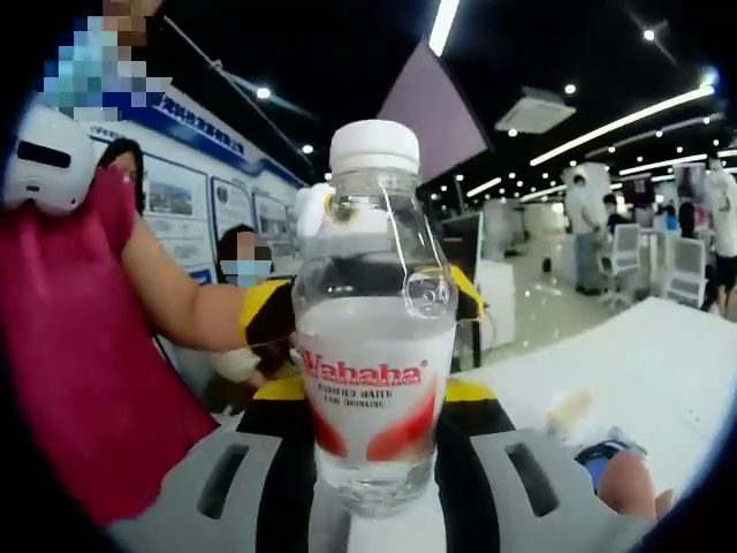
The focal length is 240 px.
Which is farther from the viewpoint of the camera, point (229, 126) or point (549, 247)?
point (549, 247)

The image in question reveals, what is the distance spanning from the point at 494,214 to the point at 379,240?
5360 millimetres

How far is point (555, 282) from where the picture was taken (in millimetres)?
3395

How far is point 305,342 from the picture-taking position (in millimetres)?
66

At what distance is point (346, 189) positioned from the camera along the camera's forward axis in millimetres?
73

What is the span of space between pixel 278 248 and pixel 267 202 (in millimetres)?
597

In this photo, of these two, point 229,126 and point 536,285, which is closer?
point 229,126

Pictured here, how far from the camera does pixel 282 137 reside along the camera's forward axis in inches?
113.60

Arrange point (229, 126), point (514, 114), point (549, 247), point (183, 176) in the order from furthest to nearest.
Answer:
point (549, 247) > point (514, 114) > point (229, 126) > point (183, 176)

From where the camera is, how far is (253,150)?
237.1 centimetres

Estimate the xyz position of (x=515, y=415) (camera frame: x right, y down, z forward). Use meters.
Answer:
(0.259, 0.264, 0.336)

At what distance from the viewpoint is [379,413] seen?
61 millimetres

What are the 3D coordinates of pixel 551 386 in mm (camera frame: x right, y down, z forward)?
(372, 243, 372)

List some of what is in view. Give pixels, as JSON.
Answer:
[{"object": "clear Wahaha water bottle", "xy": [374, 346]}, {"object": "white table", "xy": [656, 346]}, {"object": "pale scrap", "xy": [570, 409]}]

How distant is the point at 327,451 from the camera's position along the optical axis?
2.77 inches

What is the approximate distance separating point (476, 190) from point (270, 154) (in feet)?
12.903

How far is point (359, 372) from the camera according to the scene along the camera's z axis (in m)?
0.060

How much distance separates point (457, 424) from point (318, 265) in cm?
6.9
